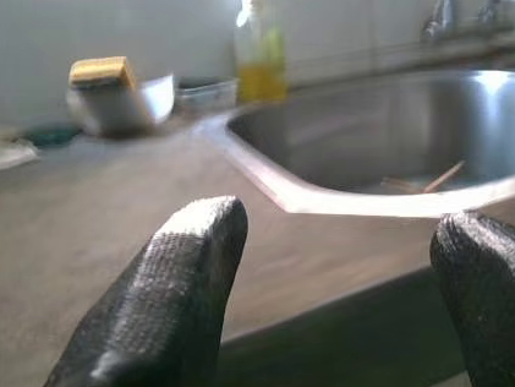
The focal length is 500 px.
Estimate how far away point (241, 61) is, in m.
0.71
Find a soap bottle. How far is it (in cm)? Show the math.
Location: (259, 50)
Edges: (235, 31), (278, 28)
Size in the image = sqrt((278 - 235)**2 + (31 - 28)**2) = 43 px
Actual size ~ 6.1 cm
Depth = focal length * actual size / size in the image = 500 * 6.1 / 43 = 70.9 cm
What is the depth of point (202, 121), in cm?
63.1
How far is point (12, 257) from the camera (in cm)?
31.2
